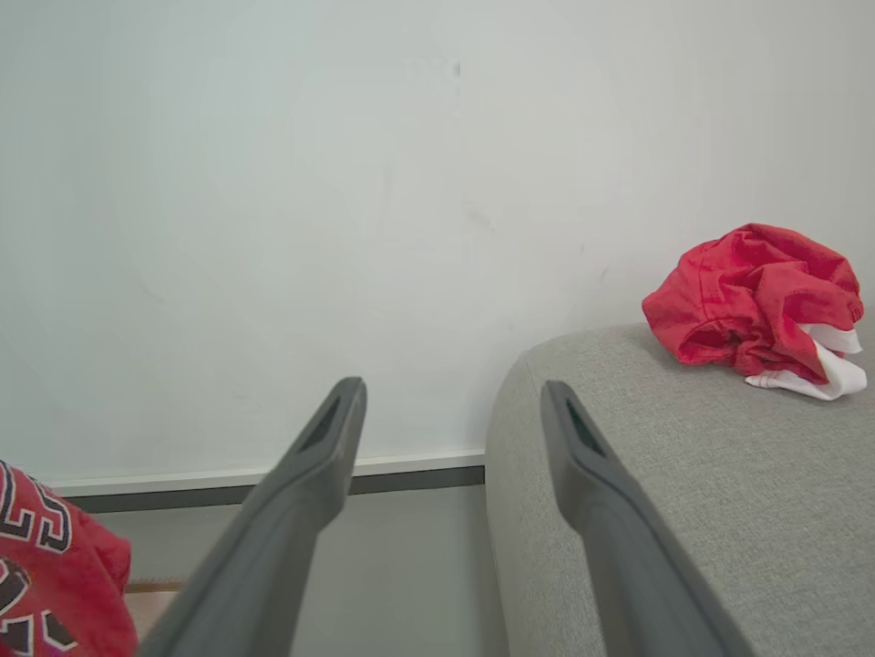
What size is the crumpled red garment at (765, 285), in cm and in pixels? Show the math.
True span: about 13.1 cm
Endpoints: (746, 383), (778, 227)
Span in pixels = sqrt((778 - 746)^2 + (383 - 227)^2) = 159 px
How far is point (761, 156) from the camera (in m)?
0.529
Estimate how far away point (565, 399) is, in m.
0.098
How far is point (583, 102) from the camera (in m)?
0.490
